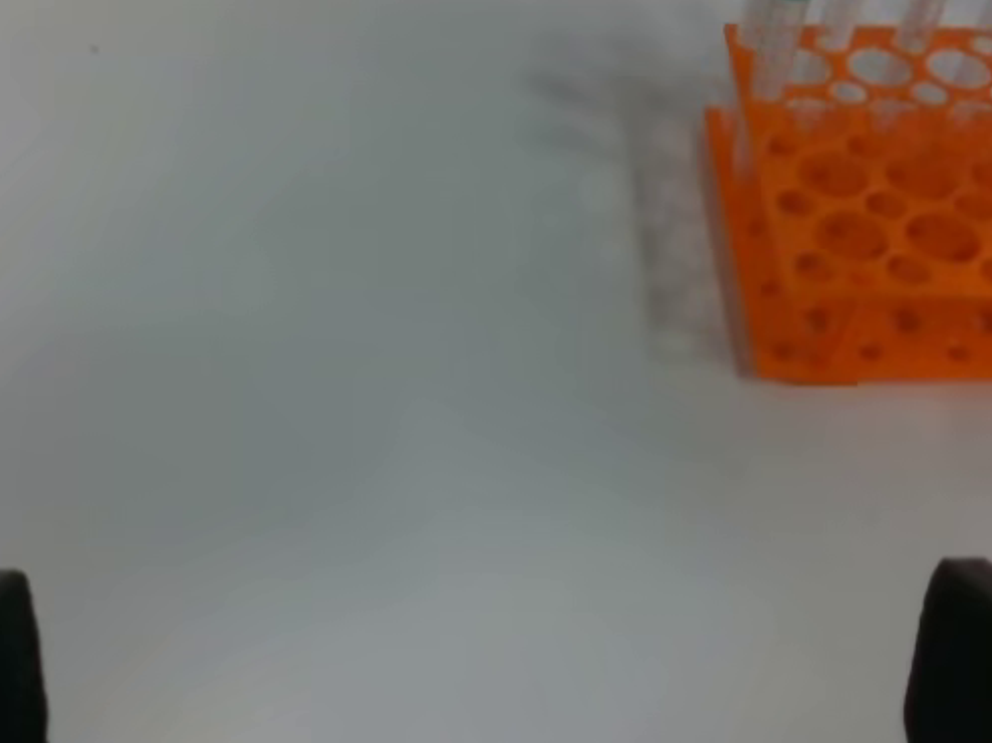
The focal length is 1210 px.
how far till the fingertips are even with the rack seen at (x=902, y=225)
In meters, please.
0.356 m

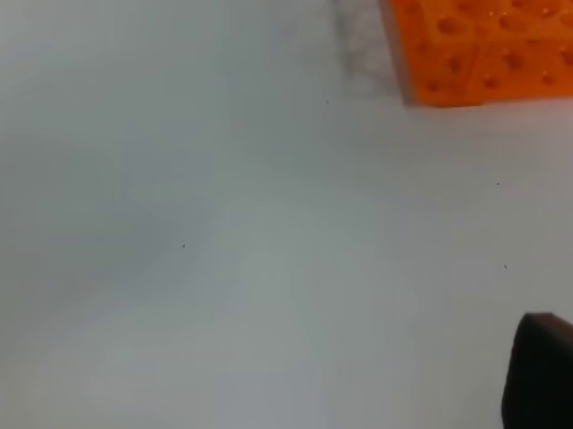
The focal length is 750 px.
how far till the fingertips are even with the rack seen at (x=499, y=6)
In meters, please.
0.355 m

